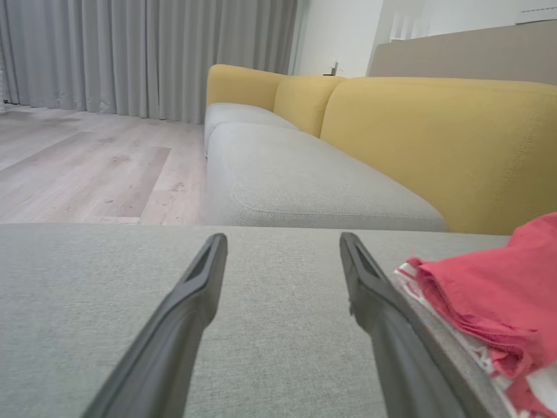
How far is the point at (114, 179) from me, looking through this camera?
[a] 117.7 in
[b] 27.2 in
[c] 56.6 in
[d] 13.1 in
c
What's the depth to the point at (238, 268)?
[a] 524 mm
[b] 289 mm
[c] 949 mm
b
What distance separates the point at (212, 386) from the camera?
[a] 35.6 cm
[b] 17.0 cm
b
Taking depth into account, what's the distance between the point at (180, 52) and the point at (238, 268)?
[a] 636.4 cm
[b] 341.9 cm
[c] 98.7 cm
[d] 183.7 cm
b
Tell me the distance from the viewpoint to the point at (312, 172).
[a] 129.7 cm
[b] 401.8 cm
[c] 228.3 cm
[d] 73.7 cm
d
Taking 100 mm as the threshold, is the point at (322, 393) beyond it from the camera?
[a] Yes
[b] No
a
